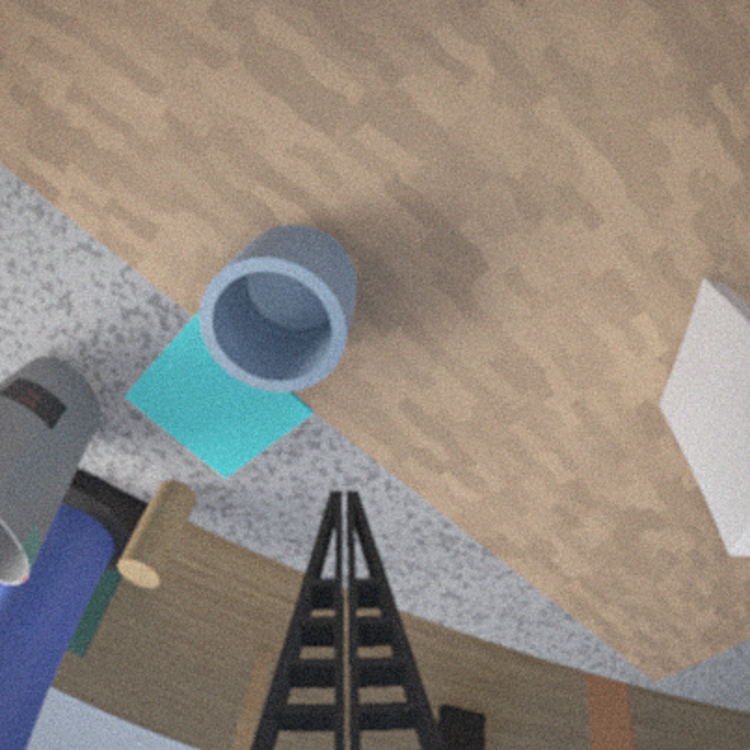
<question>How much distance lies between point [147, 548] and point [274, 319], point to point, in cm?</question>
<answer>14cm</answer>
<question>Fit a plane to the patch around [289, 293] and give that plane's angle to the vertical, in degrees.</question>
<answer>90 deg</answer>
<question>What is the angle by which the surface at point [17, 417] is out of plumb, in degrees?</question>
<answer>7 deg</answer>
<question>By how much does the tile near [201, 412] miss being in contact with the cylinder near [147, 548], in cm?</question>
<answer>3cm</answer>
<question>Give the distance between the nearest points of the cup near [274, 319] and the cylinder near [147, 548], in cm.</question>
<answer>13cm</answer>
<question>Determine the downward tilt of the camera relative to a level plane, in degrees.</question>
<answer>57 deg</answer>
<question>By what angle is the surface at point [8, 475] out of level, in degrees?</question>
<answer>83 deg</answer>
